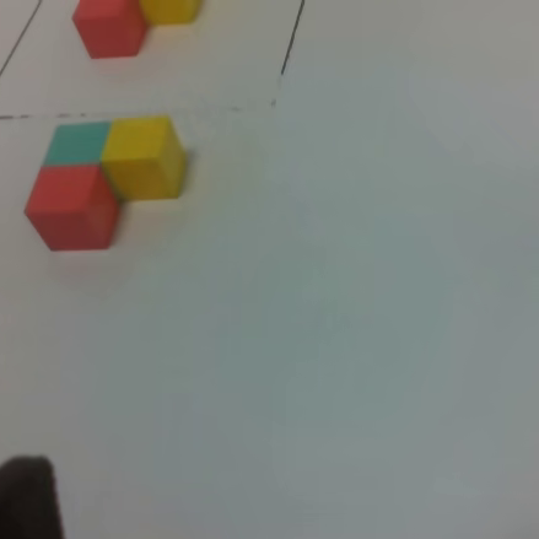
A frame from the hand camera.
Give me the width of the red block at (73,205), please. Report lengths in cm.

That'd be about 5.9 centimetres.

Give me the width of the teal block at (76,144), please. Report lengths in cm.

That'd be about 3.8 centimetres.

Give me the width of the yellow cube at (144,158), please. Report lengths in cm.

That'd be about 5.9 centimetres.

How far off is the yellow cube at (144,158) from whoever took this picture (cm)?

About 48.8 centimetres.

Guess how far the teal block at (76,144) is from the lens. Report lengths in cm.

Around 50.5 centimetres.

